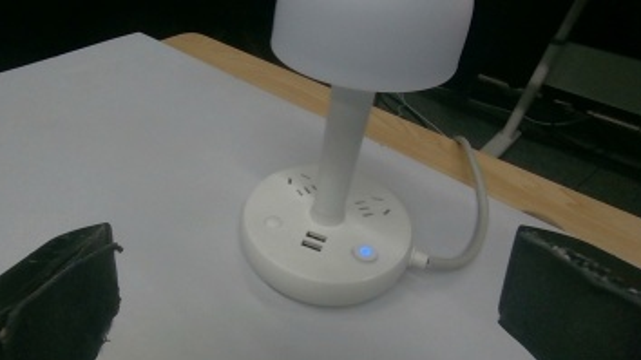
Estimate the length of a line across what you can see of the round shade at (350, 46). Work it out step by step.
Real size: about 8.3 cm
Opposite edges: (272, 46), (462, 46)
Apparent size = 462 - 272 = 190 px
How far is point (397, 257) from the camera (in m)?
0.247
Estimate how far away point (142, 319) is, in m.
0.241
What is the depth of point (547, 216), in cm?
36.2
